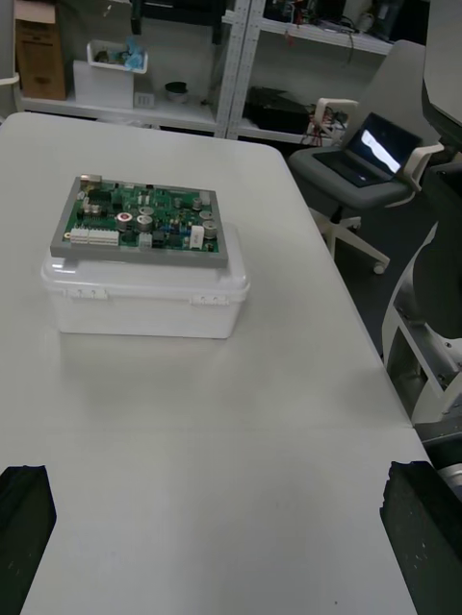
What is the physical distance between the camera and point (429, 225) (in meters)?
2.481

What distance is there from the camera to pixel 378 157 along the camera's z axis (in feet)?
5.760

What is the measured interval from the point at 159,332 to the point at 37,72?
8.103ft

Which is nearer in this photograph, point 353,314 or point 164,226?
point 164,226

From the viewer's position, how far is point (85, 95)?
2.394 m

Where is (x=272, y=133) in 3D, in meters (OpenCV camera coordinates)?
(0.327, -1.257, 2.724)

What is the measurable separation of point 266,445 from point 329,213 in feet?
6.336

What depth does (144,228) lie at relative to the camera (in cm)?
43.7

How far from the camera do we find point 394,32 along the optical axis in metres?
2.468

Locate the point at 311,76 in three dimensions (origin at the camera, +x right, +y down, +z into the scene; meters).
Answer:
(0.637, -1.755, 2.850)

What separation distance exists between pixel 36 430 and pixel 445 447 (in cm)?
58.1

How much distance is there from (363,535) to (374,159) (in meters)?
1.759

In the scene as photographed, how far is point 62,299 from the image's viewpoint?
44.9 centimetres

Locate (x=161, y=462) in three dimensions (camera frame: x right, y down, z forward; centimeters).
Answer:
(-7.2, 17.1, 40.9)

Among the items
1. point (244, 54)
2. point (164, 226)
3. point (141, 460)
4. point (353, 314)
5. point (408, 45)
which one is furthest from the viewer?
point (244, 54)

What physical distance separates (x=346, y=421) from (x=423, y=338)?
0.480 ft

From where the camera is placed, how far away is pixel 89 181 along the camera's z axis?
49.3 centimetres

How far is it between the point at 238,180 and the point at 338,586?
82.3 cm

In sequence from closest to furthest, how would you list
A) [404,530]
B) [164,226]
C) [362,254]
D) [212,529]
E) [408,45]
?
1. [404,530]
2. [212,529]
3. [164,226]
4. [408,45]
5. [362,254]

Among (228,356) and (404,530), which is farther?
(228,356)

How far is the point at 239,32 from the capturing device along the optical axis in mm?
2286

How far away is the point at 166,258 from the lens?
420 millimetres

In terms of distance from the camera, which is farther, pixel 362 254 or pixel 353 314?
pixel 362 254
